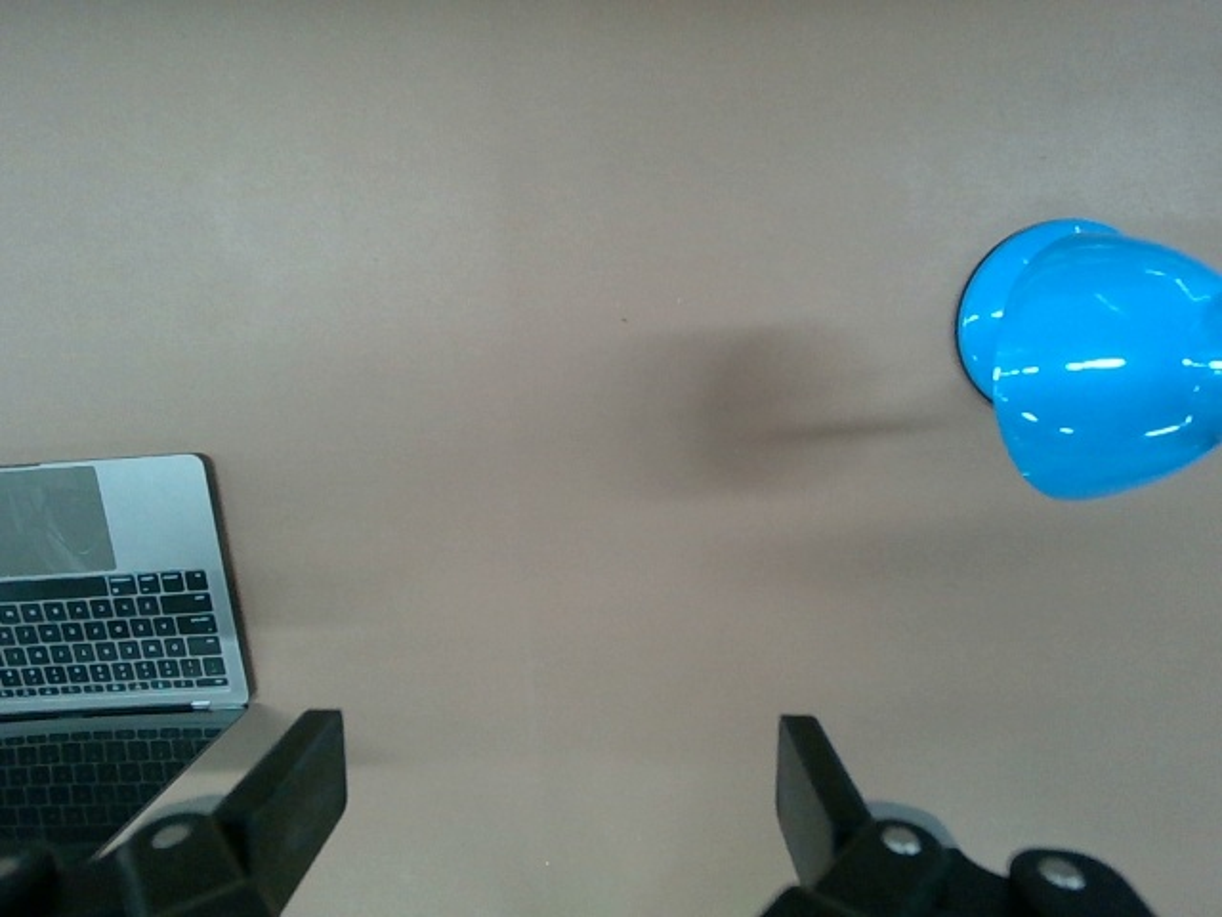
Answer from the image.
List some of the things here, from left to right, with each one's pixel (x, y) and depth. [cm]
silver laptop: [123, 660]; 59.7 cm
blue glossy lamp: [1095, 348]; 29.9 cm

